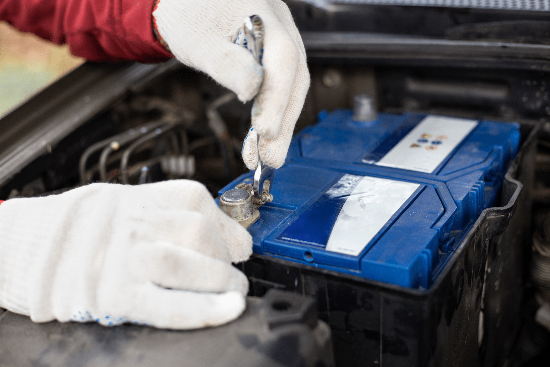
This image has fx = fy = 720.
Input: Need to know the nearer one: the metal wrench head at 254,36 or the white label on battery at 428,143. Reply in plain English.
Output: Closer: the metal wrench head
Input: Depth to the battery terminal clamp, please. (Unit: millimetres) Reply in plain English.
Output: 590 mm or so.
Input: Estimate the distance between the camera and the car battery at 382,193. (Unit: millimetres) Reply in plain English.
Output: It's about 623 mm away.
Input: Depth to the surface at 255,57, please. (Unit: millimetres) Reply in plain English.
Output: 571 mm or so.
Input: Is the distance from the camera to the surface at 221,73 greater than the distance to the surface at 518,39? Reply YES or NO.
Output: NO
